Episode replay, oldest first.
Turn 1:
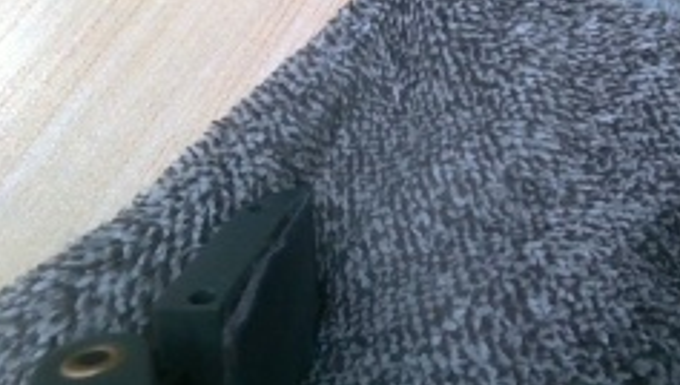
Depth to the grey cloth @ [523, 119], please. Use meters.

0.115

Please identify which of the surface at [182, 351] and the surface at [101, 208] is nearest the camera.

surface at [182, 351]

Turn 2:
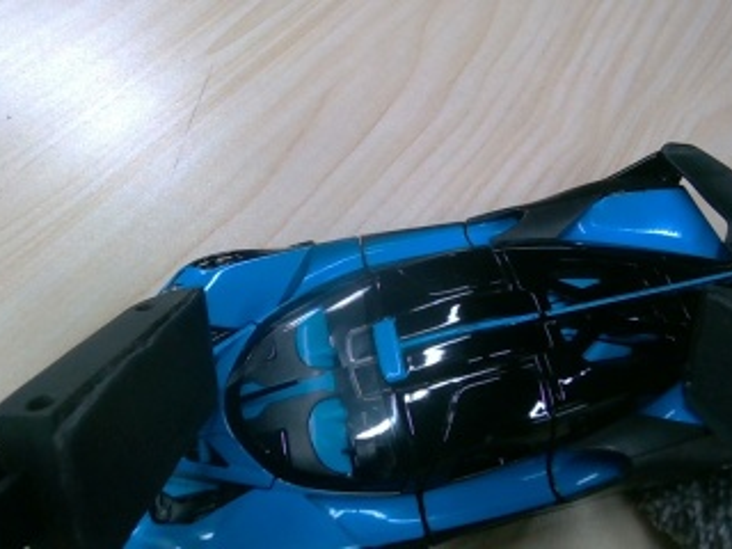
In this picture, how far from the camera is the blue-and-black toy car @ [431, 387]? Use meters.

0.086

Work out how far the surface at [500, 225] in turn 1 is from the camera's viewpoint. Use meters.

0.099

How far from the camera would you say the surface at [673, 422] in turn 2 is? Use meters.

0.087

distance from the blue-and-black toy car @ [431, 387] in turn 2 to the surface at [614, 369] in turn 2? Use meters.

0.035

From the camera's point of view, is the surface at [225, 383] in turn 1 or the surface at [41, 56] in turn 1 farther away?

surface at [41, 56] in turn 1

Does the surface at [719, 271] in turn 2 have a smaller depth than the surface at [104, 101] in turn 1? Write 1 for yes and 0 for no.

1

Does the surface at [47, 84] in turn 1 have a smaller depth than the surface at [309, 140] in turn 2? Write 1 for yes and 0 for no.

1

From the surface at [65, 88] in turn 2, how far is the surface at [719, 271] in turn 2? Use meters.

0.200

